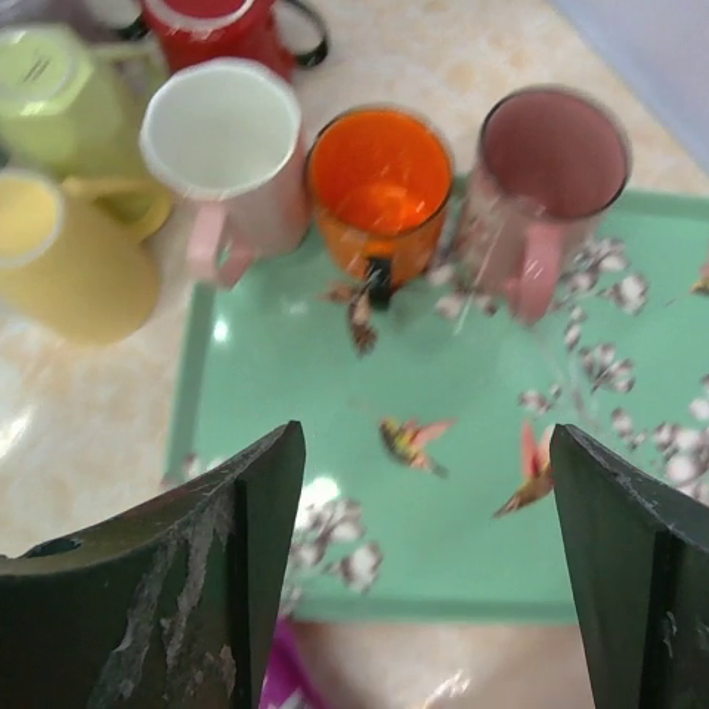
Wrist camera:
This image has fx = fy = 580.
Prompt: How much is the width of the mug seen at (222,126) in centimetres?
Response: 7.2 centimeters.

Prompt: For this image, determine the depth of the purple pouch. [centimetres]
Response: 29.3 centimeters.

Prompt: Next, the distance between the purple pouch seen at (287,687) and the mug seen at (222,126). [centimetres]
Response: 31.2 centimeters.

Prompt: How long is the mug seen at (222,126) please in centimetres?
Response: 11.5 centimeters.

Prompt: Could you check which is nearer to the camera, the mug seen at (222,126) or the teal tray?
Response: The mug.

